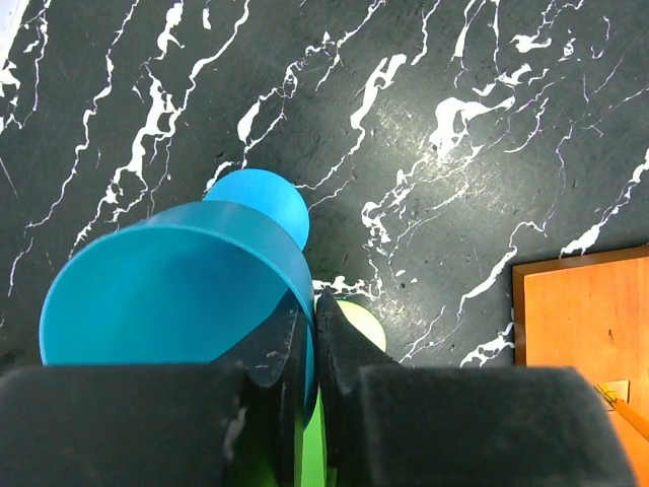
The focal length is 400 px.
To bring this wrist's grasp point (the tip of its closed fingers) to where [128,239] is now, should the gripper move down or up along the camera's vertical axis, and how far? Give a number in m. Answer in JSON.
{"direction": "up", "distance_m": 0.021}

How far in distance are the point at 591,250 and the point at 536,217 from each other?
0.05m

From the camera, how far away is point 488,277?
0.28 metres

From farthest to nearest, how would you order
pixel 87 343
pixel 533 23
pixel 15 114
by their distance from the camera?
pixel 15 114 > pixel 533 23 > pixel 87 343

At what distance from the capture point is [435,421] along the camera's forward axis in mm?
31

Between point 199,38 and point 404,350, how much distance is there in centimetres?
25.4

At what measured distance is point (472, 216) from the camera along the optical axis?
0.876 ft

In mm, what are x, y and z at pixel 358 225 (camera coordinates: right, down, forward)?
(28, -14, 271)

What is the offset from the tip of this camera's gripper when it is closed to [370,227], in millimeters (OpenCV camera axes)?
(38, -31, 122)

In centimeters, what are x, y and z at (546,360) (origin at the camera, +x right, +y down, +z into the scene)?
(15.9, 8.0, 27.4)

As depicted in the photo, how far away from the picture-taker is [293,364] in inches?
3.13

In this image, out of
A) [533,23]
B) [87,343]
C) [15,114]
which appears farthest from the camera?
[15,114]

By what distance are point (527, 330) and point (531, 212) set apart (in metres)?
0.08

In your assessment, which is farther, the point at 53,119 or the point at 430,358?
the point at 430,358

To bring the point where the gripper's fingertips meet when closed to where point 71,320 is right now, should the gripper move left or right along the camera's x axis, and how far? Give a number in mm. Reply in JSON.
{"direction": "left", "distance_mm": 74}

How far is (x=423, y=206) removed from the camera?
0.27 metres

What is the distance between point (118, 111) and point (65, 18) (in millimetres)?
59

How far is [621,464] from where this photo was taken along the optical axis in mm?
29

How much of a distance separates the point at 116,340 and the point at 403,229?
19.0 centimetres

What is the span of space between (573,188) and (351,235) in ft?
0.49

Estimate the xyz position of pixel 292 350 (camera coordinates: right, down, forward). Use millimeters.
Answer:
(-5, 23, 87)

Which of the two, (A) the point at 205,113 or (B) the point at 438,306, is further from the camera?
(B) the point at 438,306

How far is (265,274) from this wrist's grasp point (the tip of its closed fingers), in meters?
0.03

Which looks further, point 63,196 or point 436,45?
point 63,196

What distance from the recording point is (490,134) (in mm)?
252

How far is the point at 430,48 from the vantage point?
23.8 cm

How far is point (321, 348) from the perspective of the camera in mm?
92
